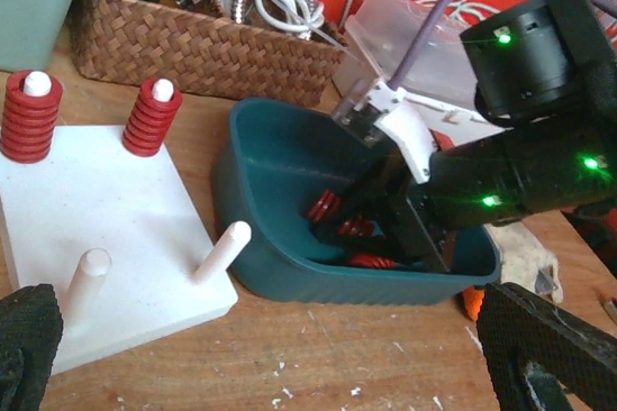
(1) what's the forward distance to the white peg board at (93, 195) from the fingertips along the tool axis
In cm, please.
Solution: Roughly 17.0cm ahead of the tips.
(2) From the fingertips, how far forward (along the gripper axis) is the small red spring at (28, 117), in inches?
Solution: Estimated 6.3in.
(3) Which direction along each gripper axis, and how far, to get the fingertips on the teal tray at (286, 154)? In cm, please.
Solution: Shift 1.6cm to the right, 10.9cm down and 30.0cm forward.
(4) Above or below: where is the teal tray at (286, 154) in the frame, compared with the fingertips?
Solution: The teal tray at (286, 154) appears above the fingertips in the frame.
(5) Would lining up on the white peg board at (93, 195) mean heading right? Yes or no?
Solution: no
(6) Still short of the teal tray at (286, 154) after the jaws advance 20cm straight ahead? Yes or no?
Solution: yes
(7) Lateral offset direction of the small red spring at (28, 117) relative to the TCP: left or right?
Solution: My answer: left.
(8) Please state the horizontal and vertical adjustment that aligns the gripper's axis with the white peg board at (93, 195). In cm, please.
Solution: Go 11.4cm to the left and 7.7cm down.
